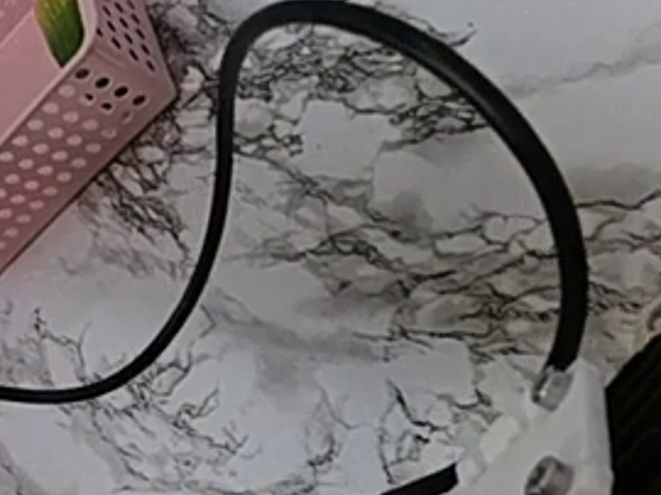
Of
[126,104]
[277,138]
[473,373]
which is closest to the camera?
[473,373]

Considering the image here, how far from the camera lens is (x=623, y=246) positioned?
337mm

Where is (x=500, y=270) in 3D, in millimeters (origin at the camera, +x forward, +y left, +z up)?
(366, -74, -11)

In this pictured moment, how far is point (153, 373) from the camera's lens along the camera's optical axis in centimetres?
46.7

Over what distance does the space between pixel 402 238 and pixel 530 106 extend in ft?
0.282

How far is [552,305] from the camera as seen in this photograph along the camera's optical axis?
0.349m

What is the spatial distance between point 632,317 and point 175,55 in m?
0.329

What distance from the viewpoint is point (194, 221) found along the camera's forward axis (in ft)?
1.558

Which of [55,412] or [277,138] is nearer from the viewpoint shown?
[277,138]

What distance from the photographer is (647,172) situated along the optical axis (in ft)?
1.108

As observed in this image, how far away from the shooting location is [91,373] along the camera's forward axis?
49.5 centimetres

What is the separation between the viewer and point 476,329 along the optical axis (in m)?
0.366

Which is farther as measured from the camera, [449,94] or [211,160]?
[211,160]

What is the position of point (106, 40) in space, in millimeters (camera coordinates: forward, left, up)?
(456, 128, 113)

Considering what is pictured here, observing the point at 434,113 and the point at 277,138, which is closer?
the point at 434,113

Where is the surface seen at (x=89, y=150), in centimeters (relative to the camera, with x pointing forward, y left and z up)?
(50.6, 14.9, 5.7)

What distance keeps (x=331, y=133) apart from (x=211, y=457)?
180mm

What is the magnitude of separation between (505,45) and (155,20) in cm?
25.6

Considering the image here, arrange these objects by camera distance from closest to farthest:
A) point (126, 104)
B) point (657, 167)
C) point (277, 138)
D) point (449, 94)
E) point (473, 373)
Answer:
point (657, 167) < point (473, 373) < point (449, 94) < point (277, 138) < point (126, 104)

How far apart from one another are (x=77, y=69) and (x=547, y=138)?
254mm

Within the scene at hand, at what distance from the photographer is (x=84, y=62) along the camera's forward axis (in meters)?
0.441

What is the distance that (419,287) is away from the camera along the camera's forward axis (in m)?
0.386

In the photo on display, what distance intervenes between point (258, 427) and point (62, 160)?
0.207 metres
